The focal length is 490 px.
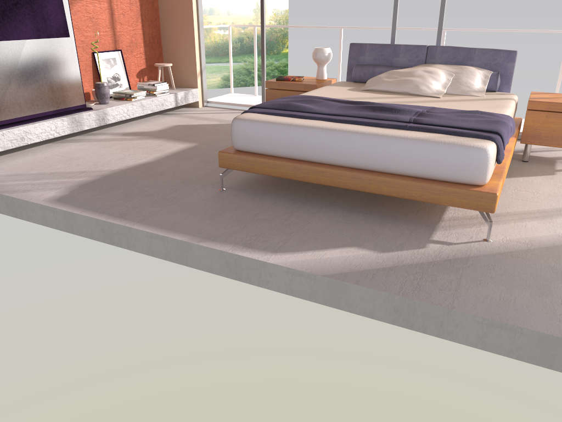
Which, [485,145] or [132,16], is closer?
[485,145]

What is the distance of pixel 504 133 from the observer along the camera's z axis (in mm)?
3124

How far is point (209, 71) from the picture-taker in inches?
929

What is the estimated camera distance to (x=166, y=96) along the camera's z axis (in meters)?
6.27

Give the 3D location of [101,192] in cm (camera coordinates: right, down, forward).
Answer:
(-138, -14, 373)

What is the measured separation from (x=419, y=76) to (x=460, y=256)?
2.34m

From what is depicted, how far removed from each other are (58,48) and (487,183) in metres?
4.28

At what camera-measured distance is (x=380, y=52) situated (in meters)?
5.18

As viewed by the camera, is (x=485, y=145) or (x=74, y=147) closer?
(x=485, y=145)

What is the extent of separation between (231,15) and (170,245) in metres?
22.2

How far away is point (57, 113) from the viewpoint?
16.6ft

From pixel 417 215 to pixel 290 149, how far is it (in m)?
0.99

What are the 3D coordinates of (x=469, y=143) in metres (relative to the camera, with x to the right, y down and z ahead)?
(1.13, -0.40, 2.90)

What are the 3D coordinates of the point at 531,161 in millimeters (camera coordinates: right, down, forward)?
(2311, -453, 4490)

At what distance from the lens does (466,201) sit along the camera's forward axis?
2.92 m

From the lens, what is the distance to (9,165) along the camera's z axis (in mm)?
4364

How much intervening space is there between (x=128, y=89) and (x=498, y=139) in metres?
4.66

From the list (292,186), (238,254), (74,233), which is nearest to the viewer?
(238,254)

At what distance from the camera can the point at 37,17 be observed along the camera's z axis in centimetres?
468

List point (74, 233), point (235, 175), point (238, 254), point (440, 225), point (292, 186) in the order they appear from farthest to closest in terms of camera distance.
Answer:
point (235, 175)
point (292, 186)
point (74, 233)
point (440, 225)
point (238, 254)

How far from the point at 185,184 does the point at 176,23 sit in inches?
144

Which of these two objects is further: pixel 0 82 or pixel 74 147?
pixel 74 147

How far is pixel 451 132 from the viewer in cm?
307
